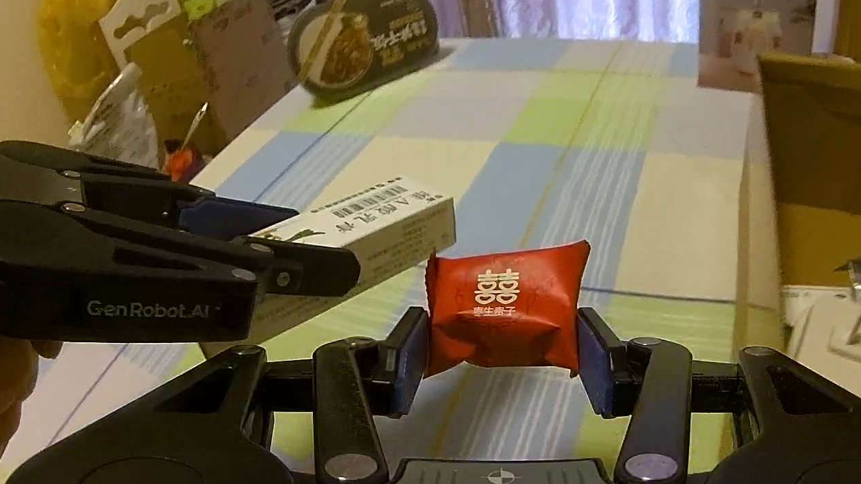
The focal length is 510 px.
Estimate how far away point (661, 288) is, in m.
0.33
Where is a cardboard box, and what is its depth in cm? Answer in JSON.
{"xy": [845, 144], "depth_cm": 31.8}
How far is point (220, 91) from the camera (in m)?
1.03
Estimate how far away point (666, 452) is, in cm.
6.0
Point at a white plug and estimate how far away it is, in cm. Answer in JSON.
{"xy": [853, 345], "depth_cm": 16.5}
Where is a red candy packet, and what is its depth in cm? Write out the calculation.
Position in the image: (507, 308)
Endpoints: (507, 252), (510, 365)
Size in pixels = √((510 - 507)² + (365 - 252)²) = 113 px
Real size ≈ 3.3 cm
Depth = focal length · real size / size in pixels = 510 · 3.3 / 113 = 14.9 cm
